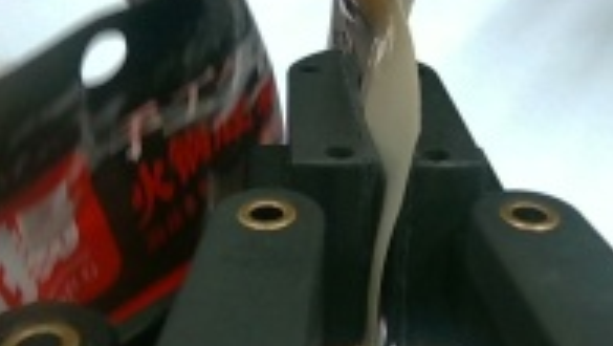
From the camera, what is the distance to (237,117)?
13.4cm

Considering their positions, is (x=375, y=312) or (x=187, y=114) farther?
(x=187, y=114)

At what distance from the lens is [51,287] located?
108mm

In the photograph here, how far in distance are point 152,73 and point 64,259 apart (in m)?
0.03

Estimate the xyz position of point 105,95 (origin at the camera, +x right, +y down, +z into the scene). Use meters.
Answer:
(-0.030, -0.012, 0.101)

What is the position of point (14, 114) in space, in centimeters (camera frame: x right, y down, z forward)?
(-3.8, -0.8, 8.9)

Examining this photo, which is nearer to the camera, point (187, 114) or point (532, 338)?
point (532, 338)

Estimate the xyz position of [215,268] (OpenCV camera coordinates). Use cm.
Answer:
(-0.9, 1.0, 6.9)

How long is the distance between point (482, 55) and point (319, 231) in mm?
305

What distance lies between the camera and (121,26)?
9.6 centimetres

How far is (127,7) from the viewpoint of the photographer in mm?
95

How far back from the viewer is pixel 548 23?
38.4 cm

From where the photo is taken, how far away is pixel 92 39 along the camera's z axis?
0.09 m

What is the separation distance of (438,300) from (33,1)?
368mm

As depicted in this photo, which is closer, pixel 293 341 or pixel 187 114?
pixel 293 341

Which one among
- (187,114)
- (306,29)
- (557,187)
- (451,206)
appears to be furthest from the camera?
(306,29)

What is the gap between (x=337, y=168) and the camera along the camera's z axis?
3.38 inches

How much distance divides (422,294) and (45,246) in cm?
5.7

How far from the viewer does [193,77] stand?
117 millimetres

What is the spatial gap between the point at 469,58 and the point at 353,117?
0.902 ft

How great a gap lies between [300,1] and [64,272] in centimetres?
31.2

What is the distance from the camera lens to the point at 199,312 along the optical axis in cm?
6.3

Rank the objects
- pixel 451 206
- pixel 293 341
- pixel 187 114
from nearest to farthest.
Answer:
pixel 293 341
pixel 451 206
pixel 187 114
